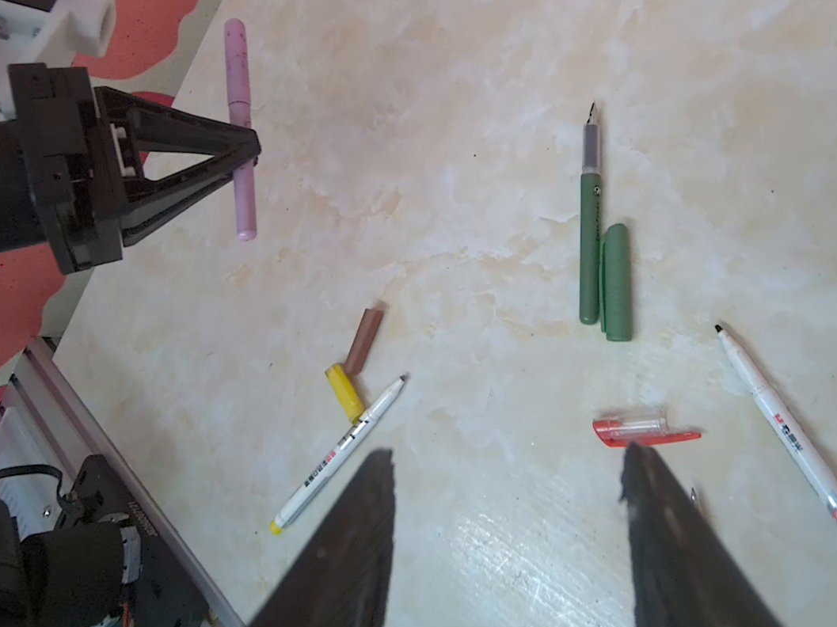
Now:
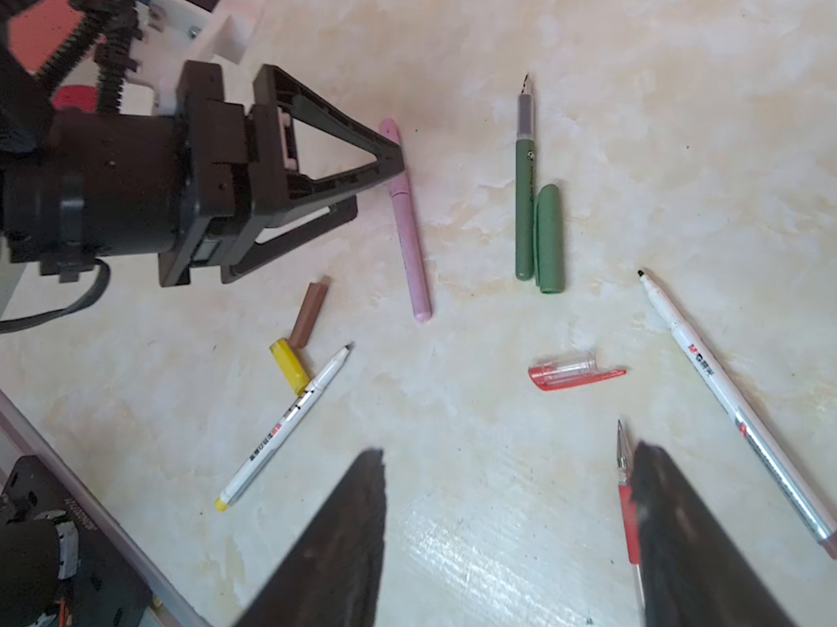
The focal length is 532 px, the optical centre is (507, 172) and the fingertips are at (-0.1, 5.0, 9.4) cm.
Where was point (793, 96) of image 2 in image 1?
out of view
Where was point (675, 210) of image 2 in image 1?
[756, 261]
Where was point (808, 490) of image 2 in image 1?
out of view
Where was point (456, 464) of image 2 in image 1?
[514, 513]
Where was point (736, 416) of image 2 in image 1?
[828, 499]
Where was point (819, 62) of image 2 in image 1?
out of view
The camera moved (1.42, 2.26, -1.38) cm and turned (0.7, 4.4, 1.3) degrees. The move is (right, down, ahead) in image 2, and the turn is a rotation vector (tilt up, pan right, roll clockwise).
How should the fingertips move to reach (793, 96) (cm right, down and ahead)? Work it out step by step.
Match in image 1: out of view, so can't triangulate
Depth by eye ≈ 27.7 cm
Right of the camera ≈ 14.8 cm
Down from the camera ≈ -3.7 cm
From the fingertips = (right, down, depth) − fingertips = (14.8, -3.7, 27.7) − (-0.1, 5.0, 9.4) = (14.9, -8.7, 18.3) cm
Between the fingers? no
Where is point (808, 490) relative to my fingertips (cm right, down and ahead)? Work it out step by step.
Match in image 1: out of view, so can't triangulate
Depth by eye ≈ 22.1 cm
Right of the camera ≈ 12.5 cm
Down from the camera ≈ 12.4 cm
From the fingertips = (right, down, depth) − fingertips = (12.5, 12.4, 22.1) − (-0.1, 5.0, 9.4) = (12.6, 7.4, 12.7) cm
Between the fingers? no
